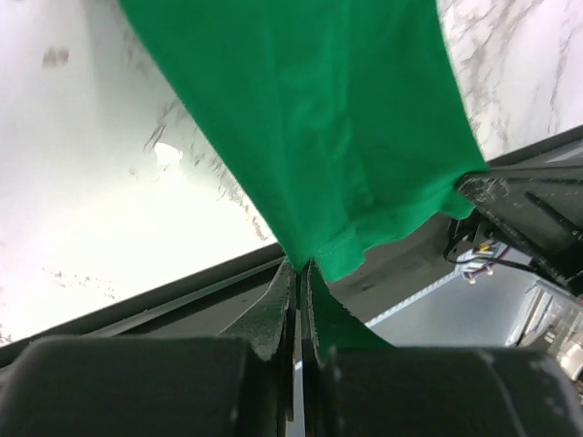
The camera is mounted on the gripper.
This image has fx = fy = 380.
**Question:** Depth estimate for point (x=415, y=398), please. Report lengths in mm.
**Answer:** 30 mm.

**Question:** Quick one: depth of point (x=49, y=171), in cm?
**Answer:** Close to 18.2 cm.

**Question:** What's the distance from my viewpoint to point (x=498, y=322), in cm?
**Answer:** Depth: 71.9 cm.

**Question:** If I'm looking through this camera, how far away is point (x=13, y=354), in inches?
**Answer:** I'd estimate 8.4 in.

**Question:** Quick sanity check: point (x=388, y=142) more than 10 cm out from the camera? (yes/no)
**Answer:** yes

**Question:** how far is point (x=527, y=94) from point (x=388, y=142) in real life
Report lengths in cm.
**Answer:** Looks like 27.2 cm.

